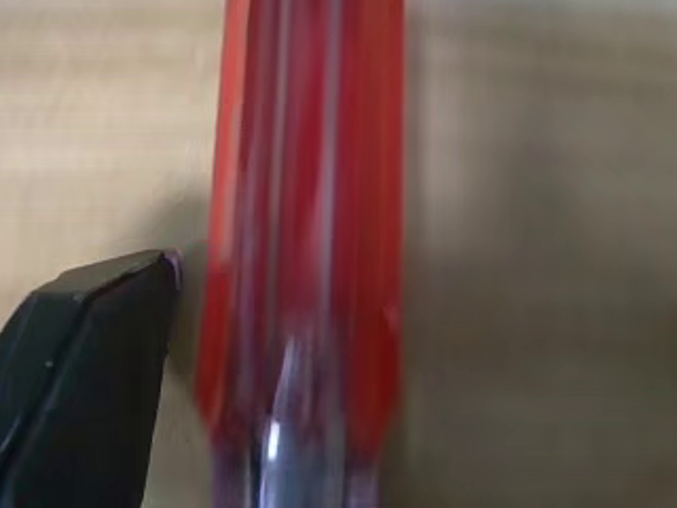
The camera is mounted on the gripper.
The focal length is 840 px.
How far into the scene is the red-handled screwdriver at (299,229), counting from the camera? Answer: 90 mm.
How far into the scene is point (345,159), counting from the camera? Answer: 92 mm.
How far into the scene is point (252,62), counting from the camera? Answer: 98 mm.
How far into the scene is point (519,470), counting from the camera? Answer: 98 mm.
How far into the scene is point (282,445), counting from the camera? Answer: 86 mm.
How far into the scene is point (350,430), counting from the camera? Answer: 87 mm.
